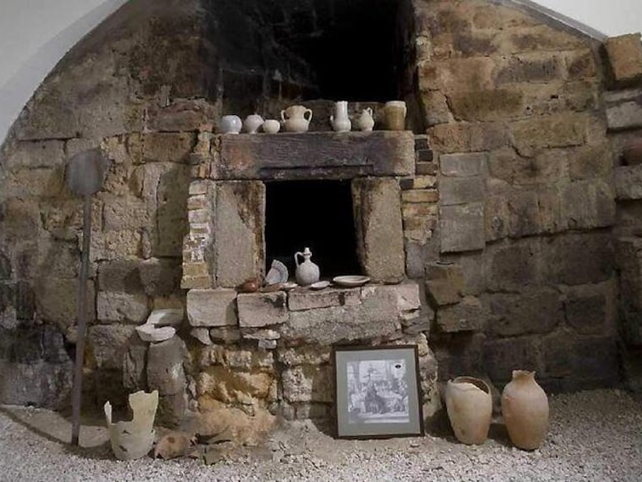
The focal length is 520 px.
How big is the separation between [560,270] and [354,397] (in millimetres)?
1211

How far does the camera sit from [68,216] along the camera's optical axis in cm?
266

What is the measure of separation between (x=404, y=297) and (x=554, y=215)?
875 mm

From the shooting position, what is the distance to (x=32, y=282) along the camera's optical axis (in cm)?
269

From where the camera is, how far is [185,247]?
2387mm

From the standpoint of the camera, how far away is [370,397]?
7.46ft

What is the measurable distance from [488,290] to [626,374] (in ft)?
2.61

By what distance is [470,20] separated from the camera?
103 inches

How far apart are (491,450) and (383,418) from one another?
1.50ft

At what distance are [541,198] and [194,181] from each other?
1.68 m

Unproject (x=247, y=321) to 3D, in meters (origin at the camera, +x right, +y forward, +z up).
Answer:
(-0.32, 2.31, -0.36)

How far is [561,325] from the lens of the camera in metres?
2.59

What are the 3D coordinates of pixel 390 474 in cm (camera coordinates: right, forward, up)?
(26, 194, -88)

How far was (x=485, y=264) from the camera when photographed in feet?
8.40

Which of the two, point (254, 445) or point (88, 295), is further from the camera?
point (88, 295)

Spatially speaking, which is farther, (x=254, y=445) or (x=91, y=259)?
(x=91, y=259)

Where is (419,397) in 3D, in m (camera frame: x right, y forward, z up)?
(0.43, 2.27, -0.69)

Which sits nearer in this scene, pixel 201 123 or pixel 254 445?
pixel 254 445

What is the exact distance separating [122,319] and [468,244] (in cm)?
175

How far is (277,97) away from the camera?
10.8 ft

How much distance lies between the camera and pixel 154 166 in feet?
8.47
